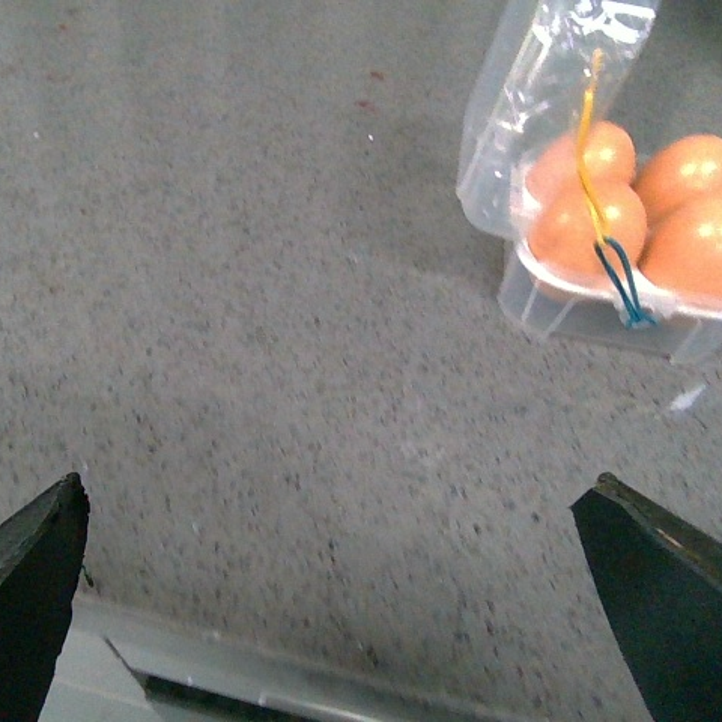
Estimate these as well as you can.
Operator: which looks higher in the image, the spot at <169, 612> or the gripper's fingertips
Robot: In the image, the gripper's fingertips appear higher than the spot at <169, 612>.
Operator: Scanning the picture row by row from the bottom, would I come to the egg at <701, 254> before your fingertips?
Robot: No.
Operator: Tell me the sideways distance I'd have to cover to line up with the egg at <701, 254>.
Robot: 5.9 in to the right, more or less.
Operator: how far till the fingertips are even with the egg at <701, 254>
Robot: About 5.4 in.
